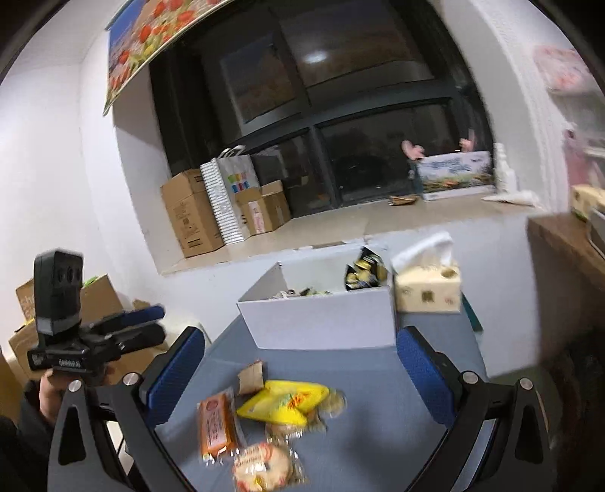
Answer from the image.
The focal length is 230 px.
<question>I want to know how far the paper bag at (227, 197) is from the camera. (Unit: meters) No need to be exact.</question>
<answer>0.95</answer>
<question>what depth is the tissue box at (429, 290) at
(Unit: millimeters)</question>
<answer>377</answer>
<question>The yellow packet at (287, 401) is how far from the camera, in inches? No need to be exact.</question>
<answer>10</answer>
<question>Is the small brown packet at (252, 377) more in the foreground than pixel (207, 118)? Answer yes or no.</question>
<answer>yes</answer>
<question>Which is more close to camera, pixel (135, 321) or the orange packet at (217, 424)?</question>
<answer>pixel (135, 321)</answer>
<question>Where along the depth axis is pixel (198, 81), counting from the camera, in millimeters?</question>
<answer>1169</answer>
